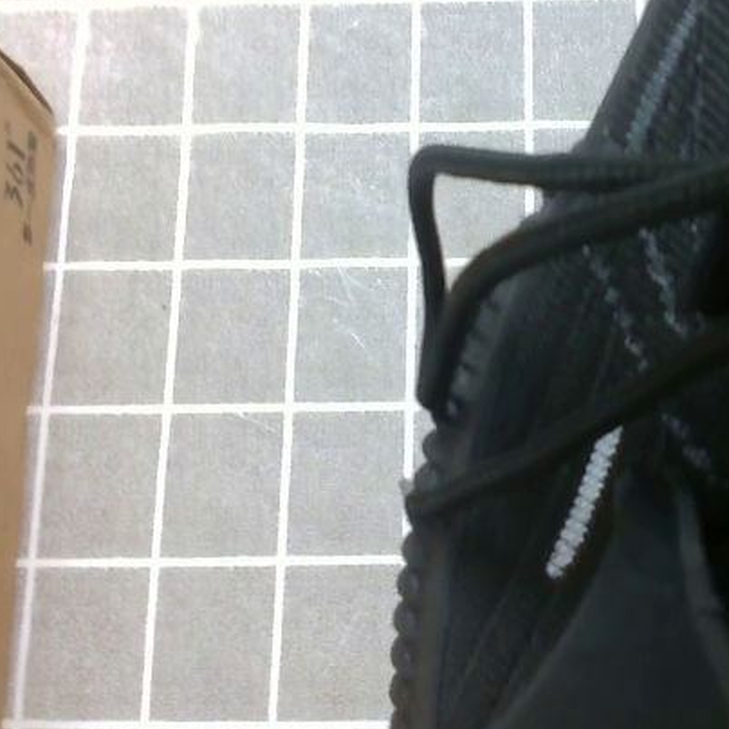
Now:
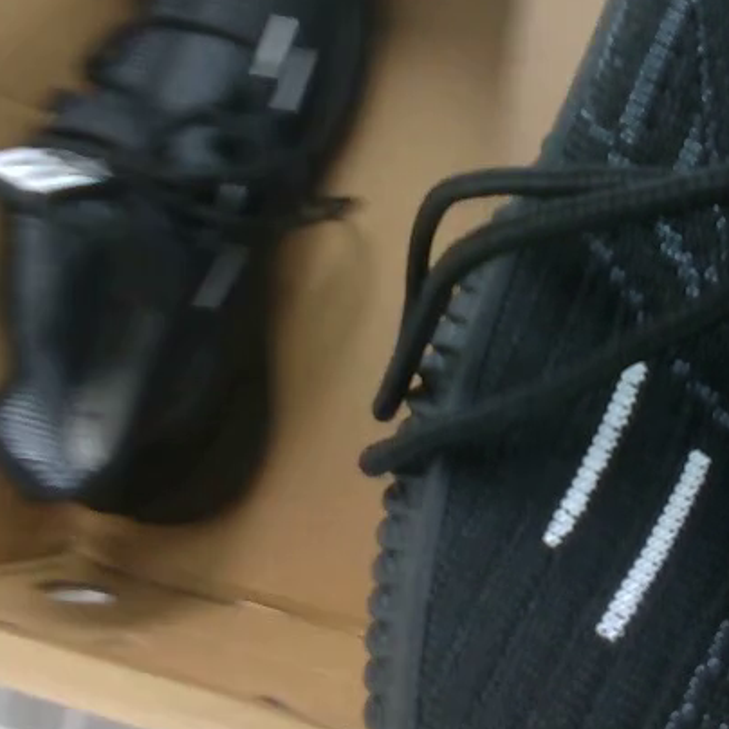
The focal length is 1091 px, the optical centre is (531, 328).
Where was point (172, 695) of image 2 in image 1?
out of view
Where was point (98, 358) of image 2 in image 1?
out of view
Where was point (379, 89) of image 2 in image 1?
out of view
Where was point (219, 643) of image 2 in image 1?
out of view
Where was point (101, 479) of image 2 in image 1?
out of view
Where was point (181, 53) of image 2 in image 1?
out of view
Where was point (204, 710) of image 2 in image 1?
out of view
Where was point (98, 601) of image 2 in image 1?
out of view
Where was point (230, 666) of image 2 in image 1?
out of view
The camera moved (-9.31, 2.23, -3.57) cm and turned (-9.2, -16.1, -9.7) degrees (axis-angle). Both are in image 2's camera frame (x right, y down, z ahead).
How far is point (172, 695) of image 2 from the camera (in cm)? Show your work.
Match in image 1: out of view, so can't triangulate
Depth by eye ~ 33.7 cm
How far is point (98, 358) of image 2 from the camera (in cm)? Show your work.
Match in image 1: out of view, so can't triangulate
Depth by eye ~ 38.1 cm
